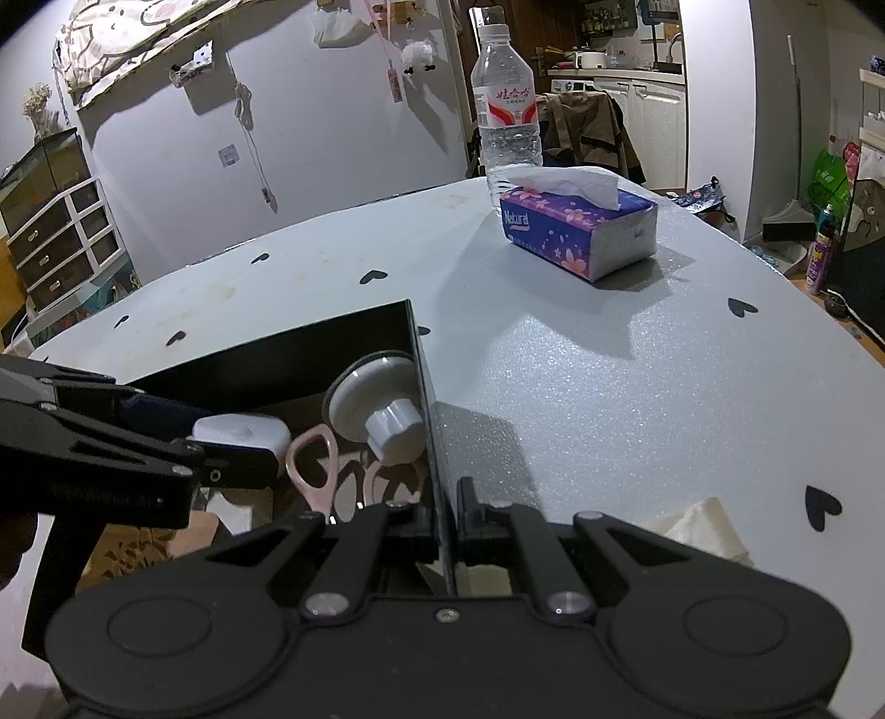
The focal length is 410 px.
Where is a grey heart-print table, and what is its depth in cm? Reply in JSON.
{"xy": [609, 376], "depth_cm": 22.8}
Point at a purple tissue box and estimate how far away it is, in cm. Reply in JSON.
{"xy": [581, 233], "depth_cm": 27.8}
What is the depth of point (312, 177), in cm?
100.2
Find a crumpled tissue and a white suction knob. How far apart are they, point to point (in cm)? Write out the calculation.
Crumpled tissue: at (703, 529), depth ≈ 14.1 cm
White suction knob: at (384, 415), depth ≈ 18.1 cm
Offset across the image ≈ 14.2 cm
Depth offset = 18.1 - 14.1 = 4.0 cm
Distance = √(offset across the image² + depth offset²) = √(14.2² + 4.0²) = 14.8 cm
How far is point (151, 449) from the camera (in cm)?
11.6
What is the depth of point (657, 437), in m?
0.190
